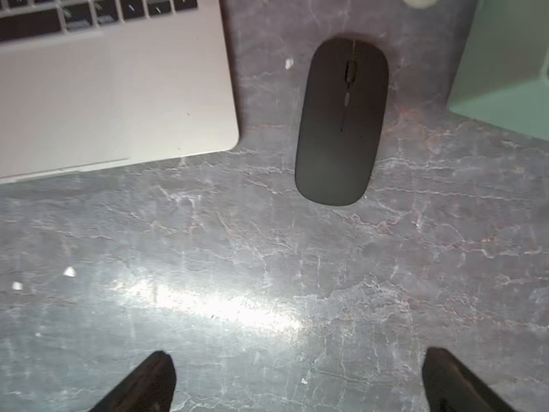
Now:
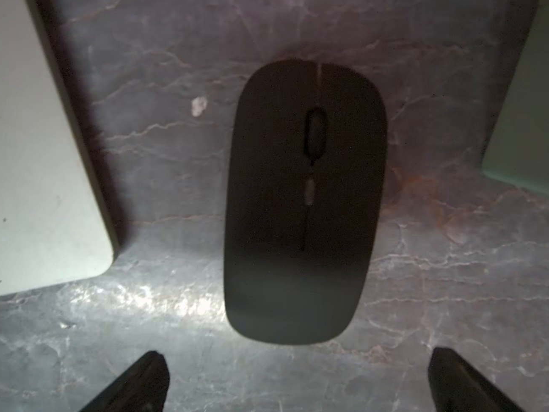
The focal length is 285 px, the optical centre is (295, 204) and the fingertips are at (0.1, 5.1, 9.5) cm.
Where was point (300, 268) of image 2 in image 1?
[340, 144]
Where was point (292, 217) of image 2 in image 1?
[337, 113]
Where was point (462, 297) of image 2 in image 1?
[438, 191]
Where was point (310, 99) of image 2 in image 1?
[348, 56]
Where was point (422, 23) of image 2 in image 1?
[409, 24]
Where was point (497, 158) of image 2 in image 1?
[454, 96]
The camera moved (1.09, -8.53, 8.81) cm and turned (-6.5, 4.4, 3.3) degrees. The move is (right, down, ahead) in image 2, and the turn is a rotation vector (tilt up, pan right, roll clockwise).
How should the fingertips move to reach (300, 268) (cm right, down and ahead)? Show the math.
Match in image 1: (340, 144)
Lens distortion: small
Without the rotation = (340, 144) rotated by (6.5, -4.4, -3.3) degrees = (314, 108)
Parallax in y = 108 - 268 = -160 px
Pixels from centre = 108 - 204 = -96 px
Depth = (focal length × move down - pixels from centre × move ahead) / parallax = (285 × (-8.53) - (-96) × 8.81) / (-160) = (-2431.05 - (-845.76)) / (-160) = -1585.29 / (-160) = 9.9 cm
Right of the camera = (x - centre x) × depth / focal length = (300 - 295) × 9.9 / 285 = 0.2 cm
Down from the camera = (y - centre y) × depth / focal length = (268 - 204) × 9.9 / 285 = 2.2 cm
From the fingertips = (right, down, depth) - fingertips = (0.2, 2.2, 9.9) - (0.1, 5.1, 9.5) = (0.1, -2.9, 0.4) cm
Between the fingers? no
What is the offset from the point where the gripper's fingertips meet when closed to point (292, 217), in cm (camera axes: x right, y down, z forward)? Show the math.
Match in image 1: (337, 113)
Lens distortion: small, but non-square pixels can throw off triangulation
Depth ≈ 10.3 cm
Right of the camera = (x - centre x) × depth / focal length = (292 - 295) × 10.3 / 285 = -0.1 cm
Down from the camera = (y - centre y) × depth / focal length = (217 - 204) × 10.3 / 285 = 0.5 cm
From the fingertips = (right, down, depth) - fingertips = (-0.1, 0.5, 10.3) - (0.1, 5.1, 9.5) = (-0.2, -4.6, 0.8) cm
Between the fingers? no
